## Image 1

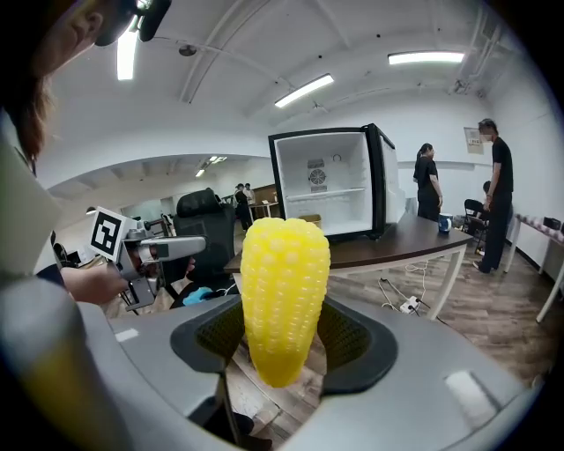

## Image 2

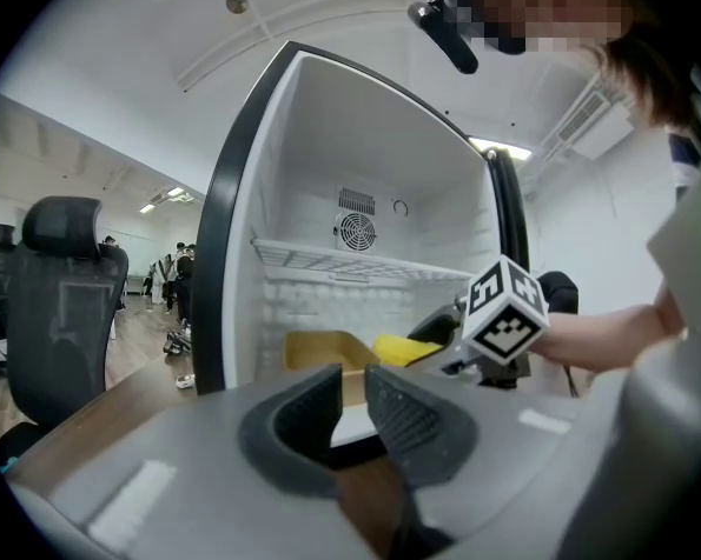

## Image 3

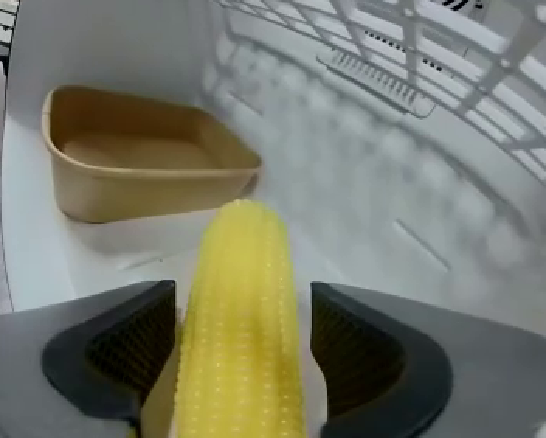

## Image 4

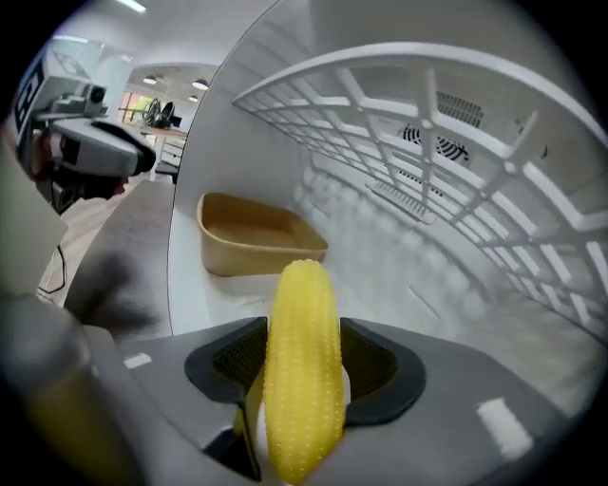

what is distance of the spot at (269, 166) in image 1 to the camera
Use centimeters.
458.6 cm
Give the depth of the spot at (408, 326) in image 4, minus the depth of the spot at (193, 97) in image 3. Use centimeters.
-10.9 cm
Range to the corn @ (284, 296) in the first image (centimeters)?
7.8 cm
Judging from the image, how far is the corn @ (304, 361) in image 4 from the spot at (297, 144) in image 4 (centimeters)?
29.1 cm
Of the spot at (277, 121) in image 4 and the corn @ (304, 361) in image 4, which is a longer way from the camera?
The spot at (277, 121) in image 4
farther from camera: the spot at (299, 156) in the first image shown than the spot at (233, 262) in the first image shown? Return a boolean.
True
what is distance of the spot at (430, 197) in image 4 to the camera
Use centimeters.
9.7 cm
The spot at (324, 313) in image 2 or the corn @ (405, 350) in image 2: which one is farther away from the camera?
The spot at (324, 313) in image 2
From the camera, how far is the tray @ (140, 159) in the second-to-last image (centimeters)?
18.6 cm
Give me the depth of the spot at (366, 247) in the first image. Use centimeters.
49.3 cm
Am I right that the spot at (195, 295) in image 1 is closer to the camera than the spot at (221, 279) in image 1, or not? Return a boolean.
True
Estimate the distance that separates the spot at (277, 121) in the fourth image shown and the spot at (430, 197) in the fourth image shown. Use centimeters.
19.9 cm
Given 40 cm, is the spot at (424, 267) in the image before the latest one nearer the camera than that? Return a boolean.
True
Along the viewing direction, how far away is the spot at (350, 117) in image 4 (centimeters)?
20.9 cm
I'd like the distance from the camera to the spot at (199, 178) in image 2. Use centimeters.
183.2 cm
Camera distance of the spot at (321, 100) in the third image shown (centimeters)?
19.0 cm
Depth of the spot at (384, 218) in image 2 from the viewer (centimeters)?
41.3 cm
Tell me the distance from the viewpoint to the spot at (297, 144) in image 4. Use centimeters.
22.5 cm
